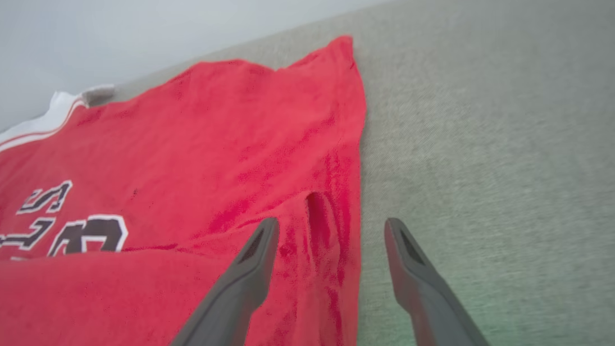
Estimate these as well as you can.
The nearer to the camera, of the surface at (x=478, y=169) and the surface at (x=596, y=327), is the surface at (x=596, y=327).
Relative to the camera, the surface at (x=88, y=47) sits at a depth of 46.9cm.
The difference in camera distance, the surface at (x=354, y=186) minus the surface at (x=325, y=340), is 3.8cm.
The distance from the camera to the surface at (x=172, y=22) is 44.1cm.
